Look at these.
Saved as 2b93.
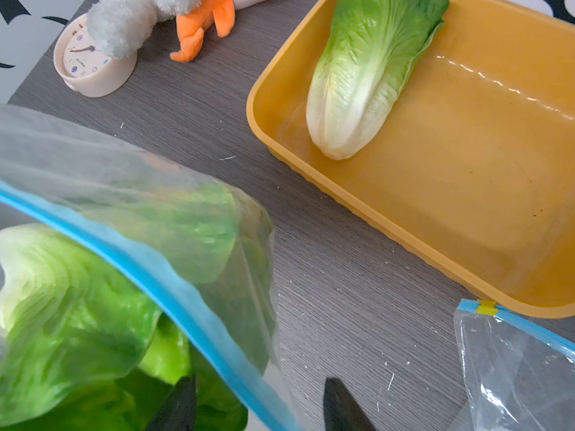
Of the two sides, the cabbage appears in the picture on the right.
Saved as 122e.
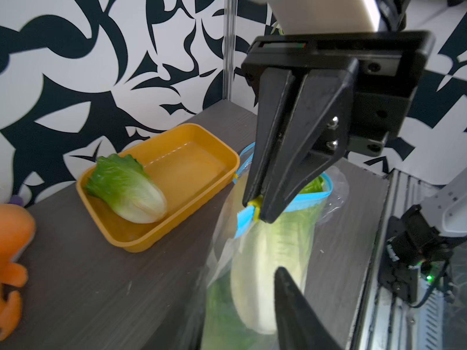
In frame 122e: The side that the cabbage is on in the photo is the left.
